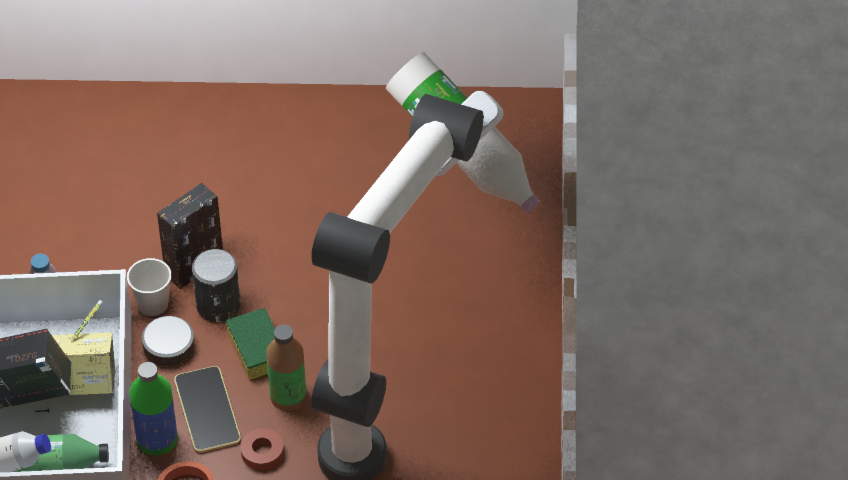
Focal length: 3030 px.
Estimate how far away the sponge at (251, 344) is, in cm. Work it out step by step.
True span ~ 6.6 cm
Endpoints: (235, 350), (273, 338)
Span in pixels = sqrt((273 - 235)**2 + (350 - 338)**2) = 40 px
Distance = focal length * true span / span in pixels = 3030 * 6.6 / 40 = 499.9 cm
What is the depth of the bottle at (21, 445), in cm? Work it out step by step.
True span ~ 5.5 cm
Endpoints: (18, 432), (27, 466)
Span in pixels = sqrt((27 - 18)**2 + (466 - 432)**2) = 35 px
Distance = focal length * true span / span in pixels = 3030 * 5.5 / 35 = 476.1 cm
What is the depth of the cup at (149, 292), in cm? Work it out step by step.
True span ~ 9.5 cm
Endpoints: (149, 258), (149, 315)
Span in pixels = 315 - 258 = 57 px
Distance = focal length * true span / span in pixels = 3030 * 9.5 / 57 = 505.0 cm
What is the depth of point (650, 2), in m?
6.57
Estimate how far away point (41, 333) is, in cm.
479.3
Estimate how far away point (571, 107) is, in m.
5.14
